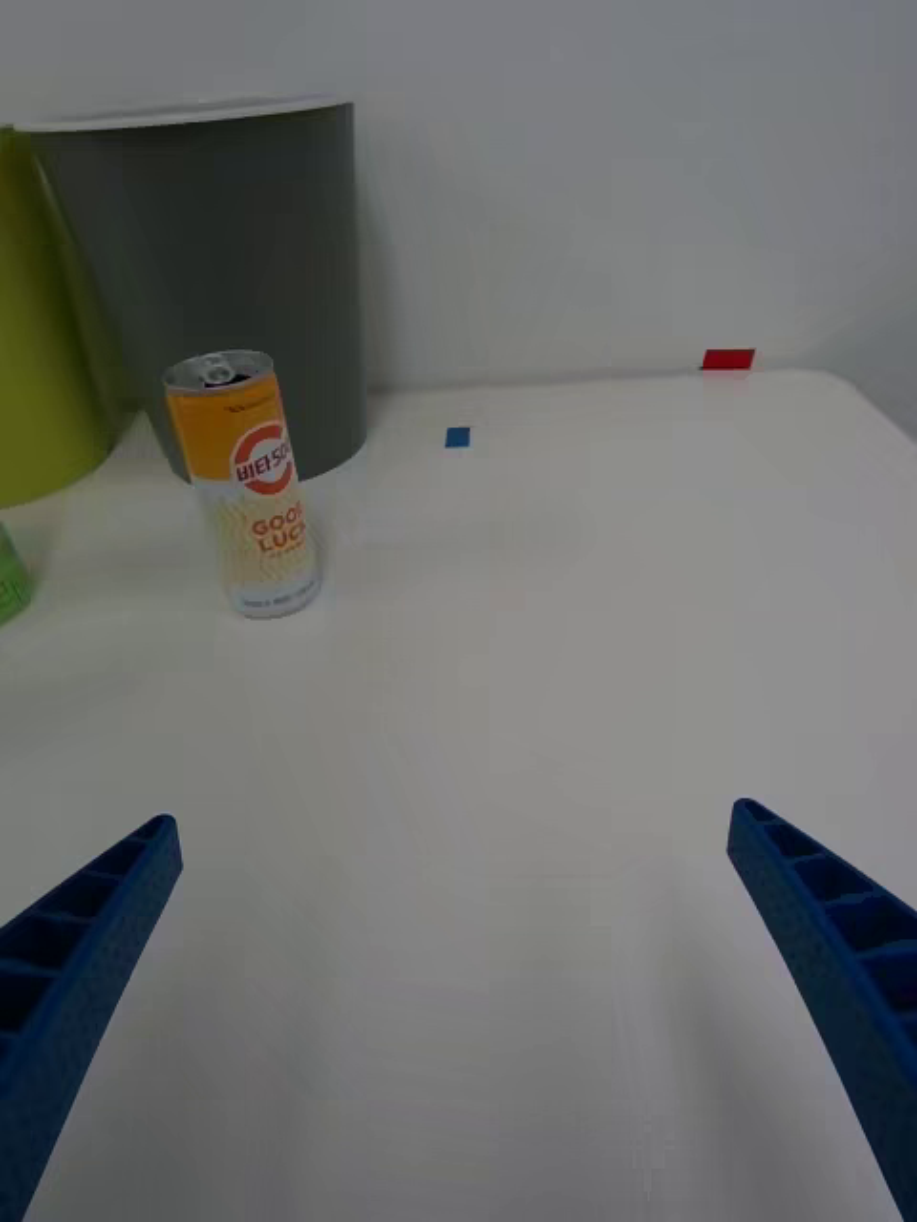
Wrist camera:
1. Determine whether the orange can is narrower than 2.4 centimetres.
No.
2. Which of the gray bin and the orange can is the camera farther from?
The gray bin.
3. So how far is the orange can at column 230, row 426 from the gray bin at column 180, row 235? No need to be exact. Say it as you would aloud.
Sixteen centimetres.
